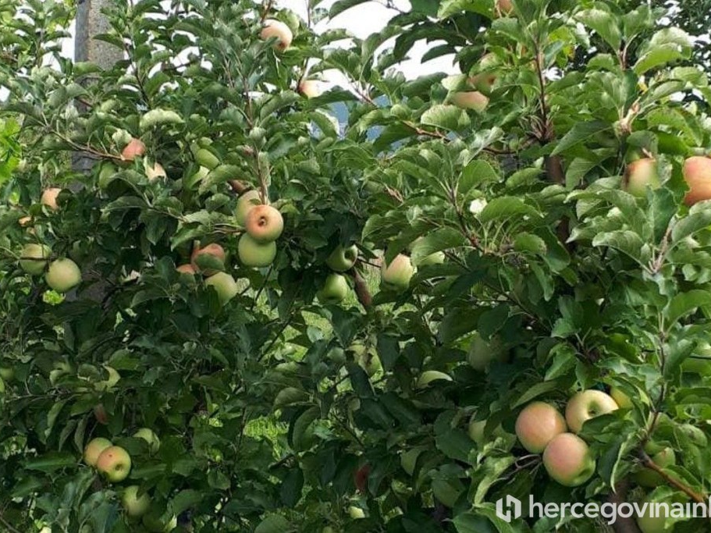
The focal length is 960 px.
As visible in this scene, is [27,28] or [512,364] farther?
[27,28]

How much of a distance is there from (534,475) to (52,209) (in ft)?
4.51

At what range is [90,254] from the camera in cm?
214

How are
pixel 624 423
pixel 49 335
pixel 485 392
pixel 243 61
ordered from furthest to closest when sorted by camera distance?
pixel 49 335 > pixel 243 61 > pixel 485 392 > pixel 624 423

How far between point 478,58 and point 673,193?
0.47m

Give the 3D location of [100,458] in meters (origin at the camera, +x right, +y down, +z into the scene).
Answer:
(-0.56, 0.42, 2.08)

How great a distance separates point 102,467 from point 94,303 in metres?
0.38

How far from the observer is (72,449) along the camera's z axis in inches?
89.1

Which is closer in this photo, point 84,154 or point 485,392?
point 485,392

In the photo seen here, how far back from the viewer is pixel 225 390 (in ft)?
6.59

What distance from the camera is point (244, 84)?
1.89 metres

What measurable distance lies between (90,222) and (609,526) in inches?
50.4

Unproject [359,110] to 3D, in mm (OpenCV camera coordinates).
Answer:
(7, -298, 1832)

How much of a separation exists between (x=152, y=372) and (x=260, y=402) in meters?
0.24

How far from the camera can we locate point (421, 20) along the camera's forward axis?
170 cm

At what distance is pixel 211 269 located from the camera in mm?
2034

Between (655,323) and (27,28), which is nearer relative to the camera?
(655,323)

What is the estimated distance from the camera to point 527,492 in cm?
140

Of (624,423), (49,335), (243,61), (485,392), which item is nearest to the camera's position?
(624,423)

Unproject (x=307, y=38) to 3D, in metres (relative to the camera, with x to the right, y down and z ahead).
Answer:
(-0.11, -0.54, 2.27)

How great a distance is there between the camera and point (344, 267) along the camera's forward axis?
6.40ft

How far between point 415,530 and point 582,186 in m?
0.65

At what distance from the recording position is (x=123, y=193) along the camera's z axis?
206 cm
